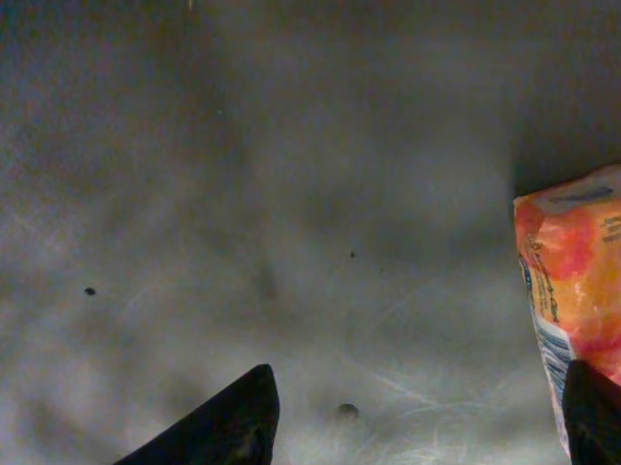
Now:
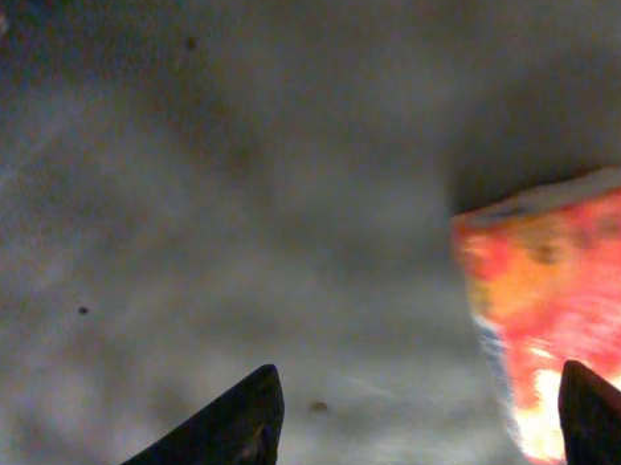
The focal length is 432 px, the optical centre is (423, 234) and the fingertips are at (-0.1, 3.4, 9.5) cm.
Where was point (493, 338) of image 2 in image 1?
[562, 347]
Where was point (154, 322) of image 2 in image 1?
[167, 308]
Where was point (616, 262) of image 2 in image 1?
out of view
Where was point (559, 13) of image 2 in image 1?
out of view
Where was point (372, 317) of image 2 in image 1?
[410, 311]
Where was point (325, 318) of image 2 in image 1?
[356, 311]
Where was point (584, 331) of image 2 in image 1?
out of view
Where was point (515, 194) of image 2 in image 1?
[597, 171]
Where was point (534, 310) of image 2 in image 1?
[616, 318]
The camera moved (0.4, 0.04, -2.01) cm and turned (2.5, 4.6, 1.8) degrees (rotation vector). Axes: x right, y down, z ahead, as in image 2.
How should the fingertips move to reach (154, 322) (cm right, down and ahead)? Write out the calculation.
Same point in image 1: (167, 308)
Lens distortion: small
Corrected for the turn = (167, 308) rotated by (-2.5, -4.6, -1.8) degrees = (118, 341)
Shift in x = 118 − 154 = -36 px
Pixels from centre = 118 − 423 = -305 px
Depth = (focal length × move right − pixels from centre × move ahead) / shift = (432 × 0.4 − (-305) × (-2.01)) / (-36) = (172.8 − 613.05) / (-36) = -440.25 / (-36) = 12.2 cm
Right of the camera = (x − centre x) × depth / focal length = (154 − 423) × 12.2 / 432 = -7.6 cm
Down from the camera = (y − centre y) × depth / focal length = (322 − 234) × 12.2 / 432 = 2.5 cm
Offset = (right, down, depth) − fingertips = (-7.6, 2.5, 12.2) − (-0.1, 3.4, 9.5) = (-7.5, -0.9, 2.7) cm
If I closed now, would that point be between the fingertips? no
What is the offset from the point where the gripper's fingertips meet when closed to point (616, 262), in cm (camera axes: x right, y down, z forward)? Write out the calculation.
Same point in image 1: out of view, so can't triangulate
Depth by eye ≈ 10.7 cm
Right of the camera = (x − centre x) × depth / focal length = (616 − 423) × 10.7 / 432 = 4.8 cm
Down from the camera = (y − centre y) × depth / focal length = (262 − 234) × 10.7 / 432 = 0.7 cm
Offset = (right, down, depth) − fingertips = (4.8, 0.7, 10.7) − (-0.1, 3.4, 9.5) = (4.9, -2.7, 1.2) cm
If I closed now, would that point be between the fingertips? no
